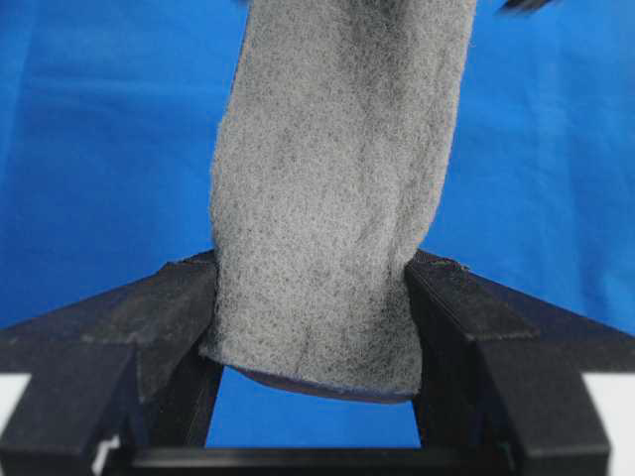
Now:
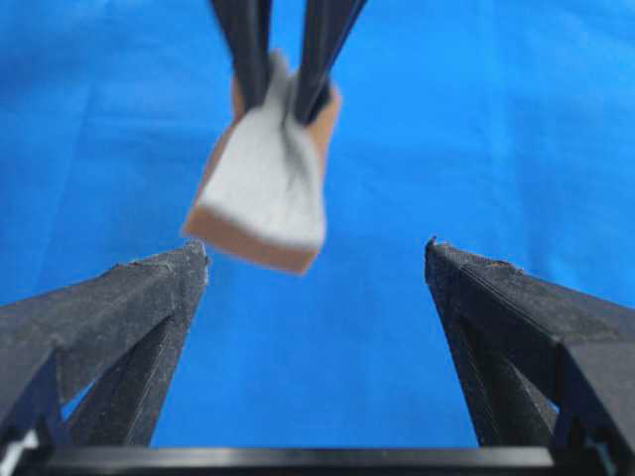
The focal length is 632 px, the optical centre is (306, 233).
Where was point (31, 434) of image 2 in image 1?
on the gripper
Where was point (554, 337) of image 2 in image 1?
on the gripper
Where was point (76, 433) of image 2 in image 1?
on the gripper
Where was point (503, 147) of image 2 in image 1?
[556, 122]
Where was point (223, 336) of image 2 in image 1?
hidden
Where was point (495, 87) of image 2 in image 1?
[549, 37]
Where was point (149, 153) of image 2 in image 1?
[106, 124]
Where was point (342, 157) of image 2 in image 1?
hidden
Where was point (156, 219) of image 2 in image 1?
[118, 216]
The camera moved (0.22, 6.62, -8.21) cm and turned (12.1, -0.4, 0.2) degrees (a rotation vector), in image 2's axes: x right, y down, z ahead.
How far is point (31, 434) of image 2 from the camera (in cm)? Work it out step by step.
In image 1: it moves with the camera, so can't triangulate
Depth by eye: about 8.9 cm
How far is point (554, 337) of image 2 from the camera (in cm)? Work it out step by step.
In image 1: it moves with the camera, so can't triangulate
Depth by eye: about 9.4 cm
